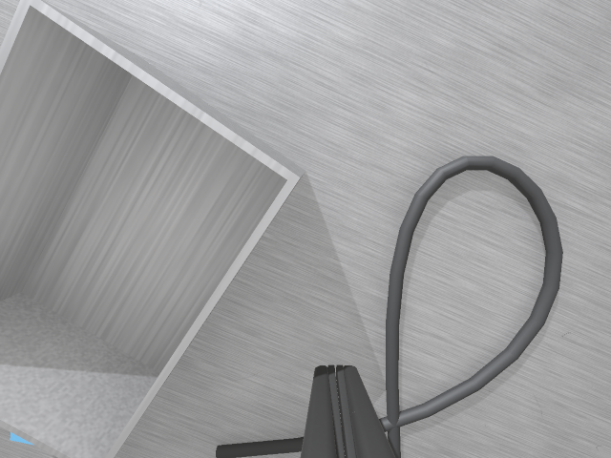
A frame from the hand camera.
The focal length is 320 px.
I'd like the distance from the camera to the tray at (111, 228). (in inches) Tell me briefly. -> Approximately 4.6 inches.
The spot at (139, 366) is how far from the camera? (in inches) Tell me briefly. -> Estimated at 5.0 inches.
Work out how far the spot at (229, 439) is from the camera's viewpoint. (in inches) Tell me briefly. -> About 5.4 inches.
